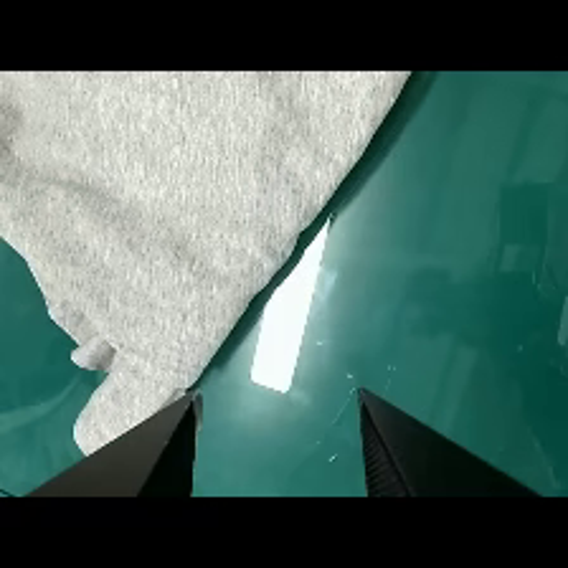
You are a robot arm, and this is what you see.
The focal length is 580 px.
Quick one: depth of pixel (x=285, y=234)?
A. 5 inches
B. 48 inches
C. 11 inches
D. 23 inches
C. 11 inches
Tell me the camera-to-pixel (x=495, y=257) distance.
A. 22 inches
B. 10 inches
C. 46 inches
B. 10 inches
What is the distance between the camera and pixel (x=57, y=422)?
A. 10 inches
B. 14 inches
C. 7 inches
B. 14 inches
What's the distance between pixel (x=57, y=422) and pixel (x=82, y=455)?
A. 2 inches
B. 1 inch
B. 1 inch
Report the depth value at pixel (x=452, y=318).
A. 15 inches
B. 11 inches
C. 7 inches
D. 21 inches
B. 11 inches
